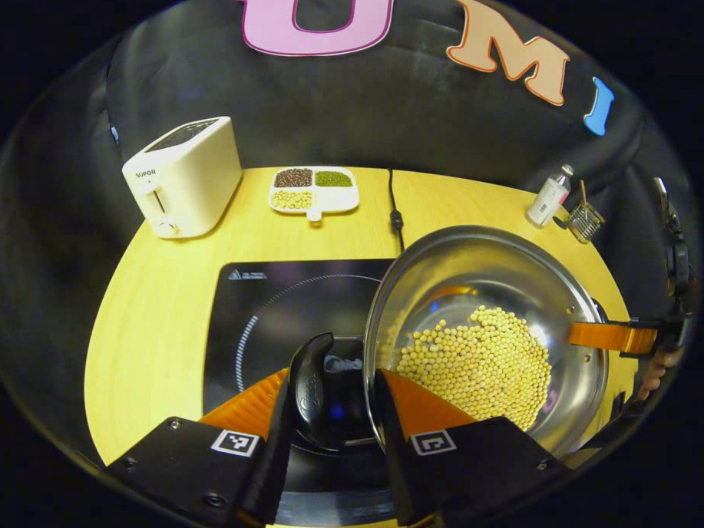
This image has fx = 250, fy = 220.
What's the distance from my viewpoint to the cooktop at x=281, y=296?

Around 8.9 inches.

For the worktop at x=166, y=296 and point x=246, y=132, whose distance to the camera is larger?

Point x=246, y=132.

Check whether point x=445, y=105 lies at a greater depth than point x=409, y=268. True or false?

True.

